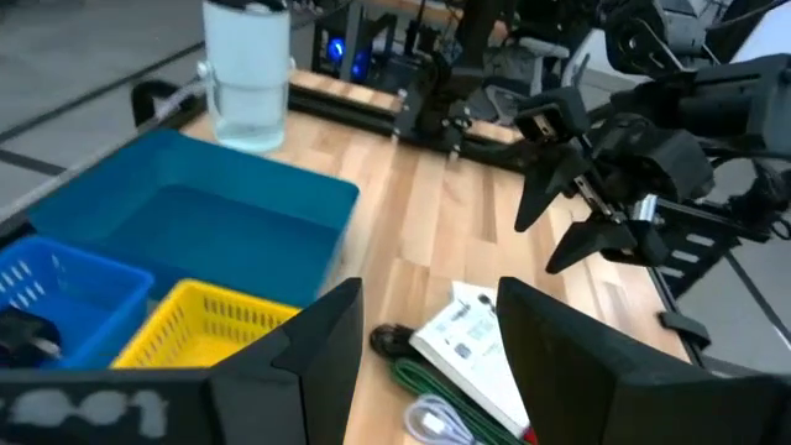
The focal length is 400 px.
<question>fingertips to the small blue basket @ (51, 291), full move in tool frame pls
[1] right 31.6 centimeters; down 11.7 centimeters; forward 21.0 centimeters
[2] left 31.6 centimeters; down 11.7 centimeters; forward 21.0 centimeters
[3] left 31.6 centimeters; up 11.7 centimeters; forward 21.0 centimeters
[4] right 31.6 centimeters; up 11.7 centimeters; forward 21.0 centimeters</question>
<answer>2</answer>
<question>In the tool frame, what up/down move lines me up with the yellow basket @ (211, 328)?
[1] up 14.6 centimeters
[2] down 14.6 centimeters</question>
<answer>2</answer>
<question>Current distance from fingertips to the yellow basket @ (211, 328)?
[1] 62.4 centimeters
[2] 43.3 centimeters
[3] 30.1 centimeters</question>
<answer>3</answer>
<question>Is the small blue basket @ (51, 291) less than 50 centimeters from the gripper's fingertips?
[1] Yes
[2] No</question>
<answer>1</answer>
